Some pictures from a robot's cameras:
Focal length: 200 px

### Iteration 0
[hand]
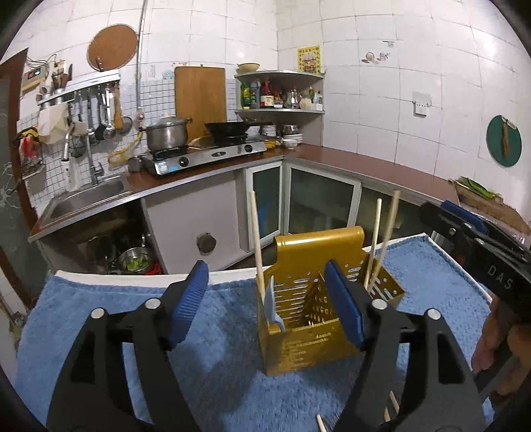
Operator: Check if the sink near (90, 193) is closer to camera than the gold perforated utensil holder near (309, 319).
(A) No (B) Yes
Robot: (A)
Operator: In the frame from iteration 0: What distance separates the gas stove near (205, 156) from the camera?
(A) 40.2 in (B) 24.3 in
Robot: (A)
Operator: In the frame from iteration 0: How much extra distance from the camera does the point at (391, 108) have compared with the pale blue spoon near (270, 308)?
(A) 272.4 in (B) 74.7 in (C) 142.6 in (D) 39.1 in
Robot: (D)

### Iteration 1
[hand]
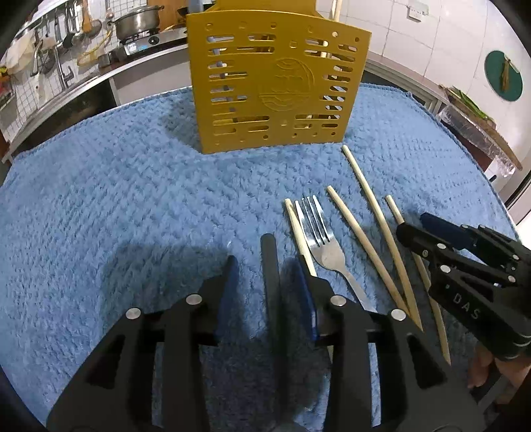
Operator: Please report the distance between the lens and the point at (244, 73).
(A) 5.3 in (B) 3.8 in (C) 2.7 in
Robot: (A)
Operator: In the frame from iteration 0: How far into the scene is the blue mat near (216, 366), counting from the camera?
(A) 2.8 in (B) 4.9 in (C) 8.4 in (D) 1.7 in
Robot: (C)
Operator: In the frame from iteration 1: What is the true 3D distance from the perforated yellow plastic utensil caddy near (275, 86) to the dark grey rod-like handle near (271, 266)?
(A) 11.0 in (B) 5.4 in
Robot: (B)
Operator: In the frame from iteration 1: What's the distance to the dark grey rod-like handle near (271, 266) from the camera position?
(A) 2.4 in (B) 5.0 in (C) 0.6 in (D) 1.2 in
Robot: (B)
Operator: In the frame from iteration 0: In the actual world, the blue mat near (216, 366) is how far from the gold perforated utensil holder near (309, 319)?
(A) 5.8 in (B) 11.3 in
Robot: (A)
